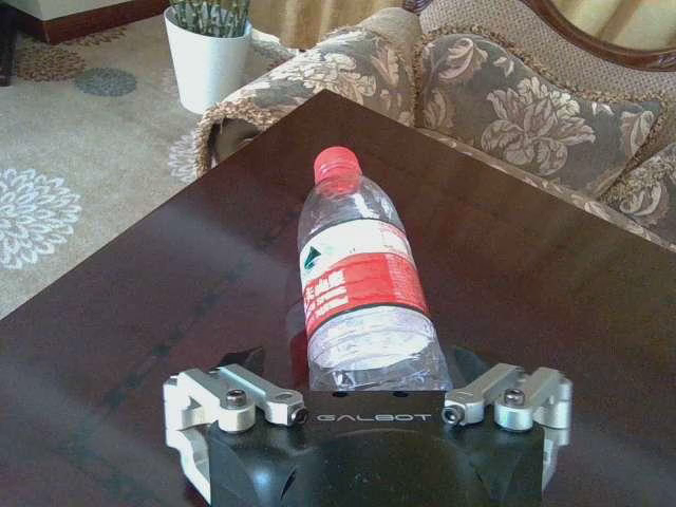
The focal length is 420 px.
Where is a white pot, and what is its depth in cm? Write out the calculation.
Location: (207, 62)
Edge pixels: (172, 57), (242, 71)
Size in the image = √((242 − 172)² + (71 − 57)²) = 71 px
True size ≈ 26.6 cm
Depth = focal length × true size ÷ size in the image = 420 × 26.6 ÷ 71 = 157.4 cm
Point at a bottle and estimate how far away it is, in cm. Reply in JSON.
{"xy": [372, 335], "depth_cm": 18.0}
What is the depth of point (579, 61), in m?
1.22
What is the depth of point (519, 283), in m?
0.31
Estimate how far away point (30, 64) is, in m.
1.69
